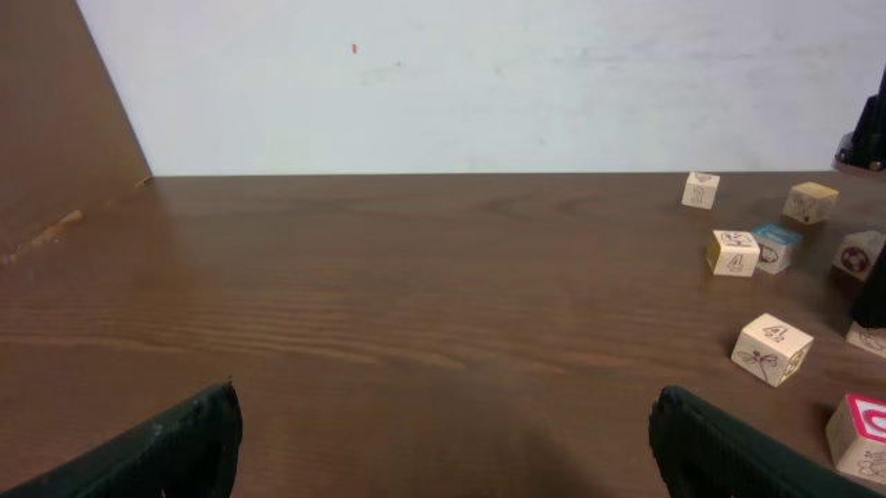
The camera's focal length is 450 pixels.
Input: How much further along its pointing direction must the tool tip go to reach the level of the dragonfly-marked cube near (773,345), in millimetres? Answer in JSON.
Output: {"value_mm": 156}
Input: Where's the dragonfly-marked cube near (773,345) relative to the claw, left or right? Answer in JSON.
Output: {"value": "right"}
